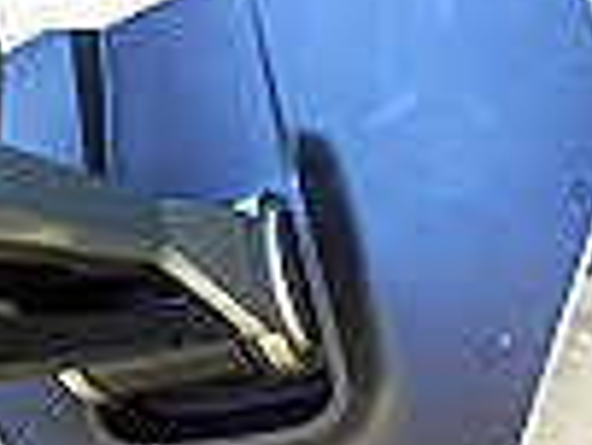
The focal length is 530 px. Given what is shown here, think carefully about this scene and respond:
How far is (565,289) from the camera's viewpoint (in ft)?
1.170

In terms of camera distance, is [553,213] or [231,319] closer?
[231,319]

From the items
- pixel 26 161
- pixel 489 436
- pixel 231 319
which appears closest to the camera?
pixel 26 161

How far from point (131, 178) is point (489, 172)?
0.308 metres

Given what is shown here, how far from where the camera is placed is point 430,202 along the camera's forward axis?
38.6 centimetres

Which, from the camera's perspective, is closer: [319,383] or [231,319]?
[231,319]

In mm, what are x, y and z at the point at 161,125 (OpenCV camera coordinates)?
(-126, -91, 490)

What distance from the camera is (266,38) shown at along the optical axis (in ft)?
1.459

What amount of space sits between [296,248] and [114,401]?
0.627 ft

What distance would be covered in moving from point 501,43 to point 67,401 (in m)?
0.452

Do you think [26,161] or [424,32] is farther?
[424,32]

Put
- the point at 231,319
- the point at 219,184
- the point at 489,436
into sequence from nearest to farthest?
the point at 231,319 < the point at 489,436 < the point at 219,184

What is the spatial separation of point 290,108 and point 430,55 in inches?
4.37

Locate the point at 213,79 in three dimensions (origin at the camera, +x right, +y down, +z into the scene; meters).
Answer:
(-0.074, -0.129, 0.475)

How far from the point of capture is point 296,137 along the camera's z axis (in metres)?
0.417

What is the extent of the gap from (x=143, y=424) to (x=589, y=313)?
489mm

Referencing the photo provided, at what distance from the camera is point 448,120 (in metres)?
0.393

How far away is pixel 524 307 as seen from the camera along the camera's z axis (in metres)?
0.361

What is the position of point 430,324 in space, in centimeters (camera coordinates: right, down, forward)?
(9.1, 7.0, 37.2)

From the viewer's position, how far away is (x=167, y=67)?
499 millimetres

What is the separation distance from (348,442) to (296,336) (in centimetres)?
9.7

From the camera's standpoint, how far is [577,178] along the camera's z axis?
36.6 cm

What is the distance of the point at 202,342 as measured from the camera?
0.280 meters
